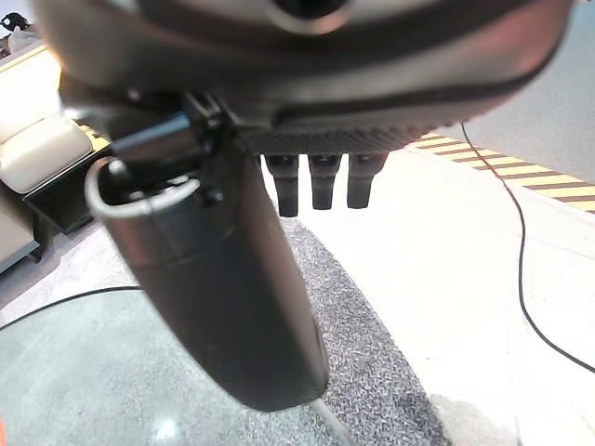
The actual distance between the spot at <251, 28> and the spot at <422, 45> is close to 1.1 inches.
Measured from the camera, the spot at <294, 352> is 3.3 inches away.
The z-distance from the camera to the spot at <251, 28> is 1.7 inches.
From the lens, the spot at <422, 45> is about 1.8 inches away.
Seen from the camera, the spot at <294, 368> lies at a depth of 3.3 inches.
The distance between the lens and the spot at <201, 248> is 2.4 inches.
The distance between the lens and the spot at <214, 280> is 2.5 inches.
